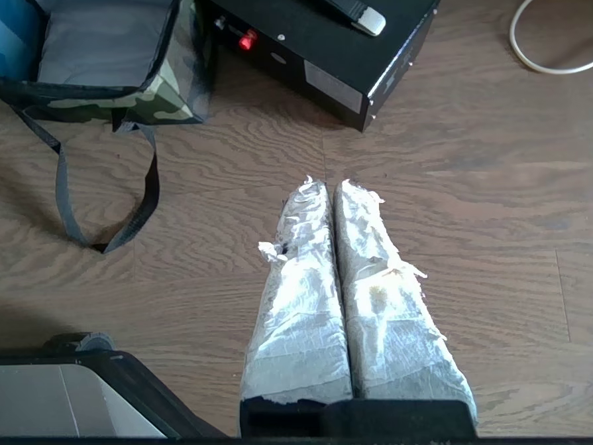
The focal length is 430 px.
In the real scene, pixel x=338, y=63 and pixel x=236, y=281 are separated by 33.1 centimeters, point to point.
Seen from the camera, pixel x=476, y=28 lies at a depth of 65.5 centimeters.
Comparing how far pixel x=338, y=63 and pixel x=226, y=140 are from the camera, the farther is pixel x=226, y=140.
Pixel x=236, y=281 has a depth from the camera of 62.6 centimeters.
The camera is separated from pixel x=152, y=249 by 64.2 centimeters.
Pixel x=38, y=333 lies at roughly 63.4 centimeters from the camera.
